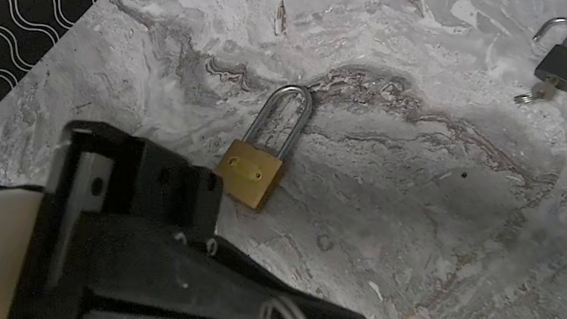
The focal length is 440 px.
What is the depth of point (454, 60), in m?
0.379
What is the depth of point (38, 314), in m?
0.127
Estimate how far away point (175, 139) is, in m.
0.434
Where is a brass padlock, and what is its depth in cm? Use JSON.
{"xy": [251, 171], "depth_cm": 36.9}
